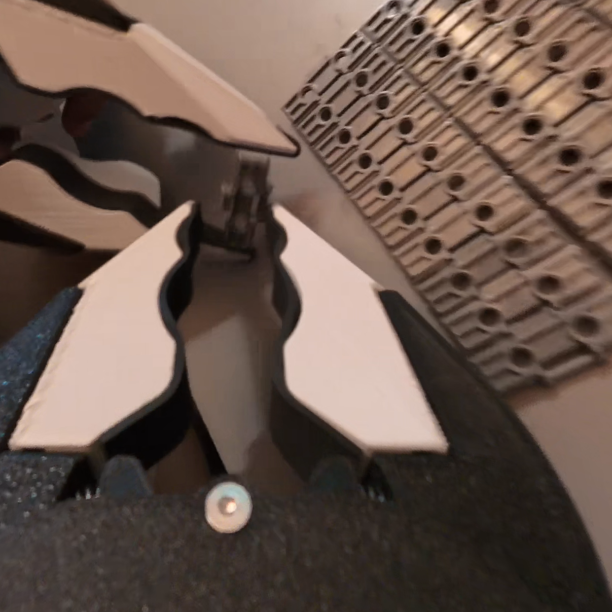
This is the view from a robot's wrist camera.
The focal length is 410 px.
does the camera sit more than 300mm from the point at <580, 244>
no
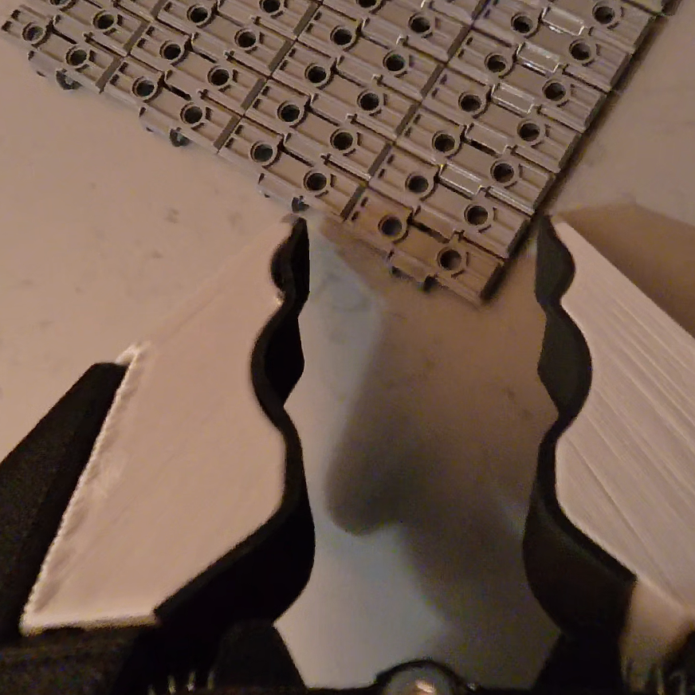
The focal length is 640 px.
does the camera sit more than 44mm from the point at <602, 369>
yes
